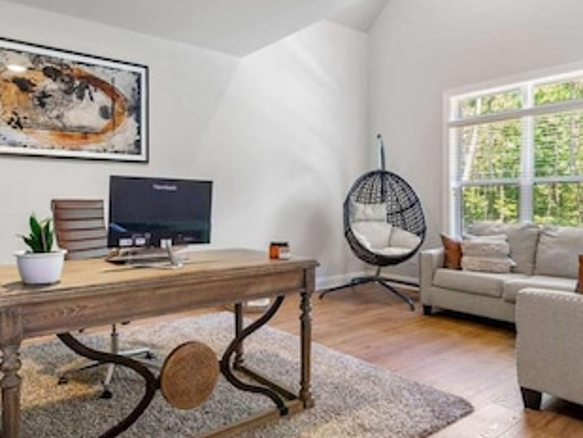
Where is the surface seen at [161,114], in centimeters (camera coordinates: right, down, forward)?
(-119, -93, 371)

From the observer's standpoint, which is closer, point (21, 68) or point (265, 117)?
point (21, 68)

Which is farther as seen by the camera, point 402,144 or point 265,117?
point 402,144

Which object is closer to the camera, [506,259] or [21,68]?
[21,68]

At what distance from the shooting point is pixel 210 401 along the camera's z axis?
2.16m

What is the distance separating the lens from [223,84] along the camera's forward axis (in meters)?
4.21

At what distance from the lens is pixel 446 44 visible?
201 inches

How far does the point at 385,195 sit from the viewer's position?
5.41 m

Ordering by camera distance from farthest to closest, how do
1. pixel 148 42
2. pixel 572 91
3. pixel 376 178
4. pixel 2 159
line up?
pixel 376 178, pixel 572 91, pixel 148 42, pixel 2 159

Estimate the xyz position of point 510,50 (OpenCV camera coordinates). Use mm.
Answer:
(2061, -1666, 4682)

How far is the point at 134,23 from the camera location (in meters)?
3.35

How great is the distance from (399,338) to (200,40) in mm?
2977

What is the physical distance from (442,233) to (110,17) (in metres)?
4.01

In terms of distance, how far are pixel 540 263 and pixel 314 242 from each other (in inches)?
83.4

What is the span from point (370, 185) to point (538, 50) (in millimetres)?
2027

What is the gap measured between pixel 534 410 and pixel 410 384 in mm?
550

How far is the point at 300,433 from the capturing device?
193 centimetres

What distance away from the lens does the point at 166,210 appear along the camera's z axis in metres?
1.98

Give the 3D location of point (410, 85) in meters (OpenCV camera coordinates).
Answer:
(1.31, -1.57, 5.40)

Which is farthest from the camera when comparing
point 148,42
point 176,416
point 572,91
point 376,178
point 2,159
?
point 376,178

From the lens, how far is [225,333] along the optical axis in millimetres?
3231

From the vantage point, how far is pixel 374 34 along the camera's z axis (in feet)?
18.7

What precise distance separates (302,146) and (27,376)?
360 cm
